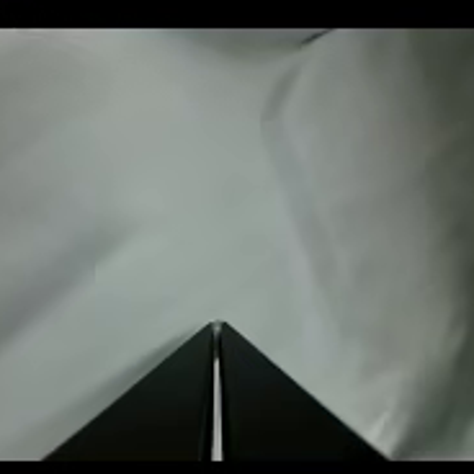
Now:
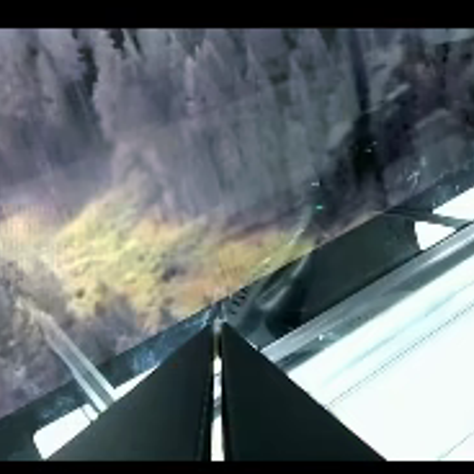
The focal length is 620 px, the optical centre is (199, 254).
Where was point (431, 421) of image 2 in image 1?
out of view
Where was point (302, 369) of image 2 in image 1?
out of view
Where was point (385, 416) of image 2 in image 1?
out of view
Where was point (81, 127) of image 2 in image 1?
out of view
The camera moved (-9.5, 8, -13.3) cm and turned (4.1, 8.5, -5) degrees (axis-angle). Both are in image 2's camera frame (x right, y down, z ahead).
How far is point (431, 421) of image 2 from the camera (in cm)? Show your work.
Match in image 1: out of view, so can't triangulate
Estimated depth ≈ 44.3 cm
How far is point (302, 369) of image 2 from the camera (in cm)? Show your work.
Match in image 1: out of view, so can't triangulate
Estimated depth ≈ 37.4 cm
